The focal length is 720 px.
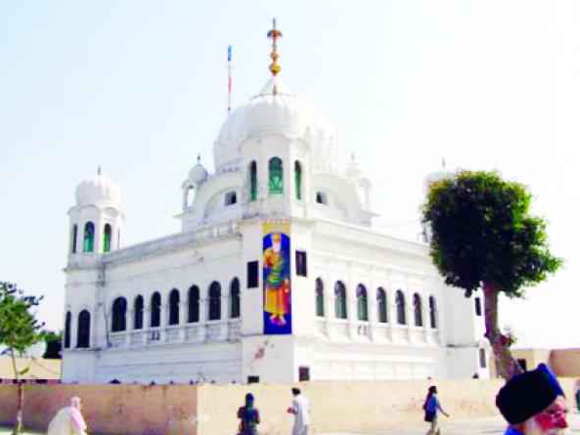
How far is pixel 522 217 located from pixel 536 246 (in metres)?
1.07

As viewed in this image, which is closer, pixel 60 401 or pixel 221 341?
pixel 60 401

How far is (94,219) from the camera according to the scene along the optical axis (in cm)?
3638

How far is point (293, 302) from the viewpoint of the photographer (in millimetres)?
26485

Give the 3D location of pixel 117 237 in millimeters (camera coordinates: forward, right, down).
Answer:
(37261, -9002, 1022)

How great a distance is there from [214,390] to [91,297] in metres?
18.8

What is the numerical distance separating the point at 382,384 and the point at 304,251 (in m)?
6.54

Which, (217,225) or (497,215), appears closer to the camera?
(497,215)

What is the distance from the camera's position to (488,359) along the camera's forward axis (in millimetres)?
37059

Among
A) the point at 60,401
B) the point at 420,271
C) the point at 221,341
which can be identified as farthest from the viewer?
the point at 420,271

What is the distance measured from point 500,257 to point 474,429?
18.1 ft

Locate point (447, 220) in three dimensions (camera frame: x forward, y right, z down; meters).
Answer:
(24.17, 5.26, 0.10)

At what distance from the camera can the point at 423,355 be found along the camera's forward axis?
33021 mm

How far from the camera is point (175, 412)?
60.8 feet

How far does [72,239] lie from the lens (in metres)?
36.6

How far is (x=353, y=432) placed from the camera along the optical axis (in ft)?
68.7

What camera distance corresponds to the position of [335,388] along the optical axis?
2138 centimetres

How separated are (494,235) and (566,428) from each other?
69.0 feet

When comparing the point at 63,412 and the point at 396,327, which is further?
the point at 396,327

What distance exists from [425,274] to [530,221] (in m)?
11.0

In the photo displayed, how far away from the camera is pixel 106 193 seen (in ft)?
122

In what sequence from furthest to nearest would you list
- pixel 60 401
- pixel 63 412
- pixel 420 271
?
pixel 420 271
pixel 60 401
pixel 63 412

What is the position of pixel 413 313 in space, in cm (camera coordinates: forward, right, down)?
(3326, 567, 441)
